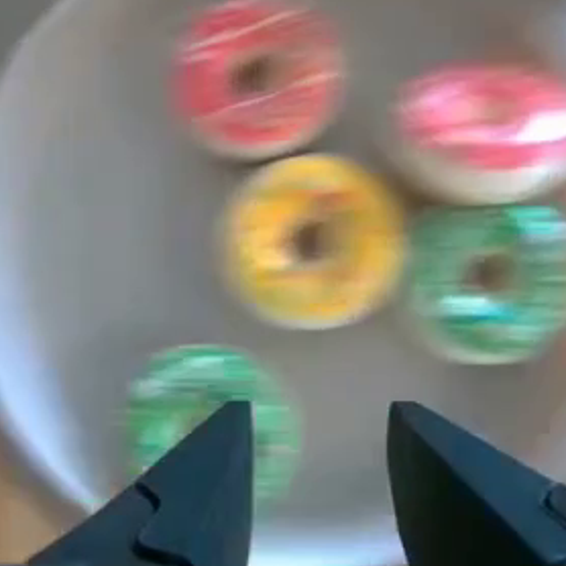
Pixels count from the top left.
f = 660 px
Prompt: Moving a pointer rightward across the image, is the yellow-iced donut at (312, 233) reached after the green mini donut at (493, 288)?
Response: no

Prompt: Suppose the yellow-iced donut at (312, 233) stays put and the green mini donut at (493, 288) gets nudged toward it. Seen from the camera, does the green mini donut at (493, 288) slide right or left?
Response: left

